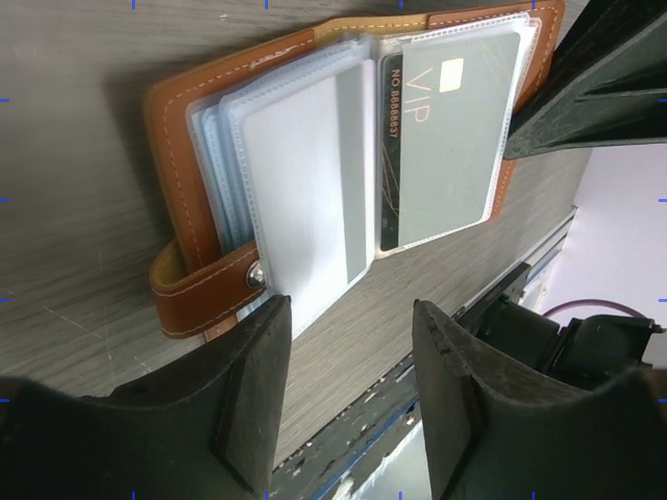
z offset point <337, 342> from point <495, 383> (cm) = 15
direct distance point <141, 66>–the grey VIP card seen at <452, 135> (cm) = 11
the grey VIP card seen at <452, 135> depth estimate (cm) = 17
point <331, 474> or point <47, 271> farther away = point <331, 474>
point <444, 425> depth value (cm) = 9
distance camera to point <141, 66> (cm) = 10
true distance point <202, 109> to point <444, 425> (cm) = 9
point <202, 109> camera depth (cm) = 10
